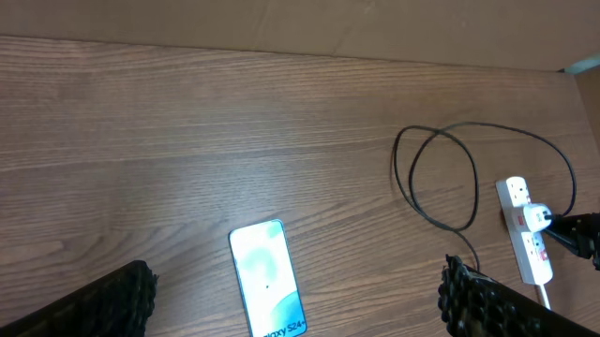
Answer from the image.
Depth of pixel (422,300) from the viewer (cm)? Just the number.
50.0
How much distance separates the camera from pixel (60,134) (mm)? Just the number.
367
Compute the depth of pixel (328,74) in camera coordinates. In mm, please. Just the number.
528
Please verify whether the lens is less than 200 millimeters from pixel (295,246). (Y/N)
N
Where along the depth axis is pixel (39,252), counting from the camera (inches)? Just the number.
13.2
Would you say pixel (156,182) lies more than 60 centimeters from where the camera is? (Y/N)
N
